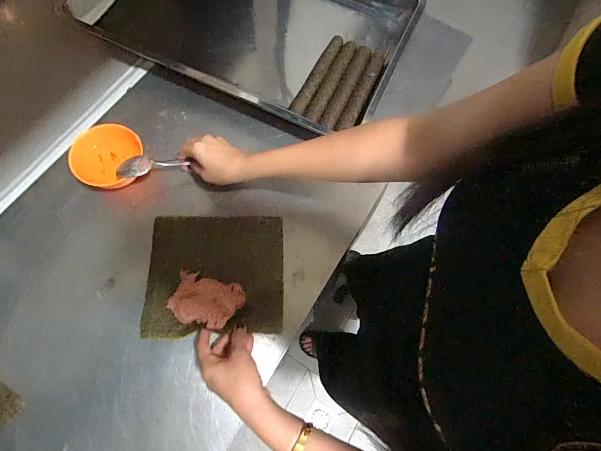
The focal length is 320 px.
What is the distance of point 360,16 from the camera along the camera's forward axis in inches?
26.88

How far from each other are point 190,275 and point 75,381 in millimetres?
203

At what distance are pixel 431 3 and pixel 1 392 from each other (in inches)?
39.10

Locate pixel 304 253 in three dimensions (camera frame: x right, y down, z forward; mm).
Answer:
(5, 44, 502)

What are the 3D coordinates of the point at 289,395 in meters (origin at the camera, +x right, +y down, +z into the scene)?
(-0.041, 0.623, 1.134)

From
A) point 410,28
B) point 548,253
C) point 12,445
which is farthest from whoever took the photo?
point 410,28

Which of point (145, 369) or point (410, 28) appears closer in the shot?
point (145, 369)

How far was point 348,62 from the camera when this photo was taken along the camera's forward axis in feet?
1.950

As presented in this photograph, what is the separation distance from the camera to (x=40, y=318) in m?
0.431

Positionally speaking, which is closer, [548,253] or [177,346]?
[548,253]

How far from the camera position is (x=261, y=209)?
51.9cm

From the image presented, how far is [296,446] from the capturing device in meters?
0.312

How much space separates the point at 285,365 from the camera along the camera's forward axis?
116.5 centimetres

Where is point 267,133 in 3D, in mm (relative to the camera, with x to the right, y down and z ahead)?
(-60, -160, 567)

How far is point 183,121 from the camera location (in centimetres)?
56.5

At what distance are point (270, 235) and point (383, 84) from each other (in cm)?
33.2

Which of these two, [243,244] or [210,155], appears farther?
[243,244]

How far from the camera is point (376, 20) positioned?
2.235ft

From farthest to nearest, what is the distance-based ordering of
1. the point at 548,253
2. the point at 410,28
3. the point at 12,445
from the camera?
the point at 410,28 > the point at 12,445 > the point at 548,253

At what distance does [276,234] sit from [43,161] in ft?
1.345

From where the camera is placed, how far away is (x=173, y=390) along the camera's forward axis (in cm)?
41.5

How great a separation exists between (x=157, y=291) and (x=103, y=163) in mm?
226

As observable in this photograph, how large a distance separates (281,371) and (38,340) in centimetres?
87.9
